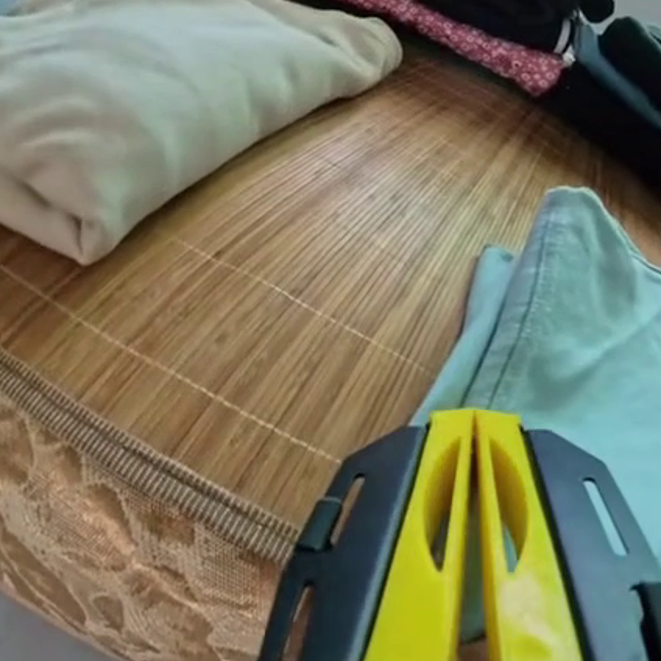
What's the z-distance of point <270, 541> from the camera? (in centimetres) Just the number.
16.3
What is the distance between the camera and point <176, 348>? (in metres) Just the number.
0.213
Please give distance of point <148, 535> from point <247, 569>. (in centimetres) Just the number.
4.5
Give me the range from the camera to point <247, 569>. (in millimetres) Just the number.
166
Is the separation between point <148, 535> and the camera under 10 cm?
No
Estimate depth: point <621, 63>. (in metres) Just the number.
0.516
